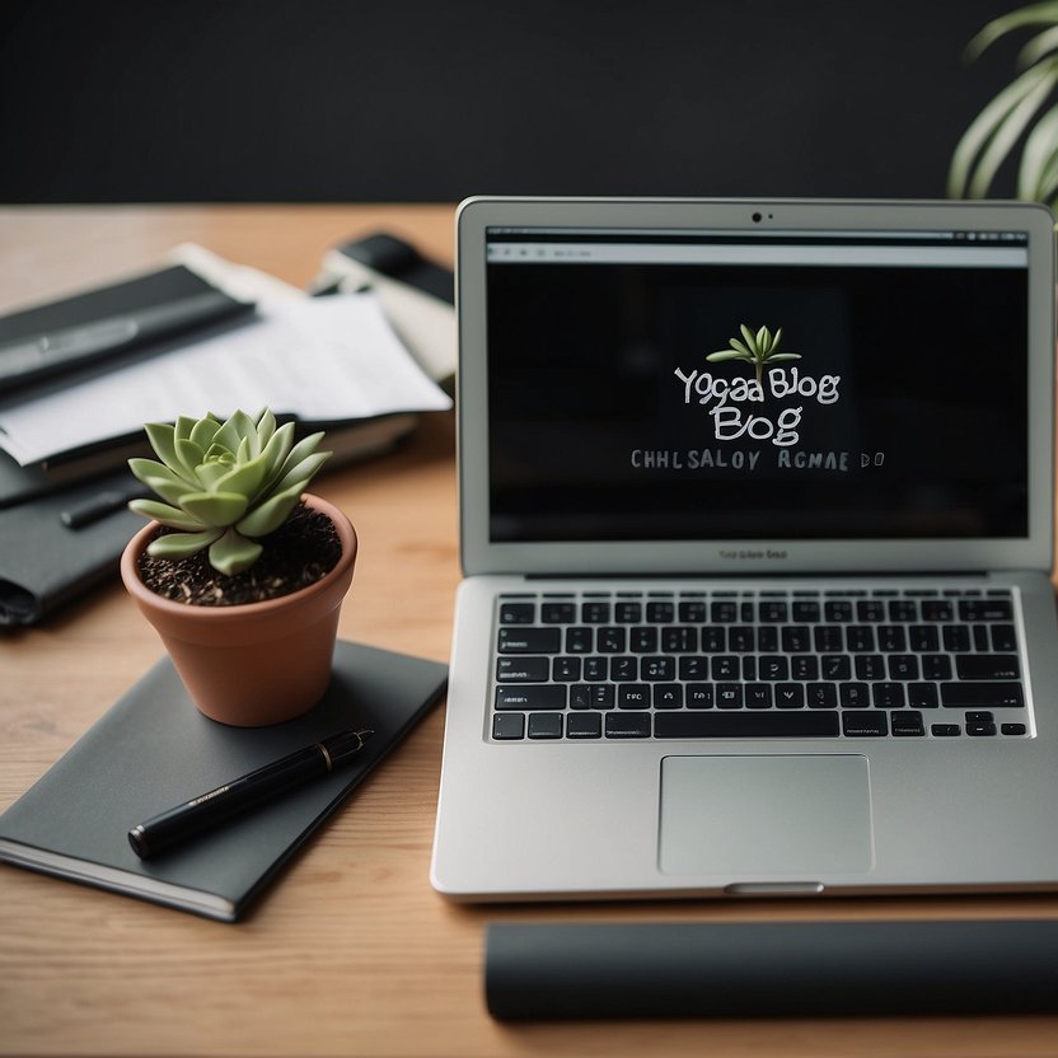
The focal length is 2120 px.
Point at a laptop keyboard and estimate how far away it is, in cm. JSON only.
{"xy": [755, 664], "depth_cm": 99.0}
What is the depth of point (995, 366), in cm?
103.6
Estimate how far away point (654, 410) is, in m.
1.034
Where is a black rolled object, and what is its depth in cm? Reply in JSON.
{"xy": [799, 970], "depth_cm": 85.7}
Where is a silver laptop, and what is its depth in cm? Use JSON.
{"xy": [758, 556], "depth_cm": 104.6}
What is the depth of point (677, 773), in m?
0.942
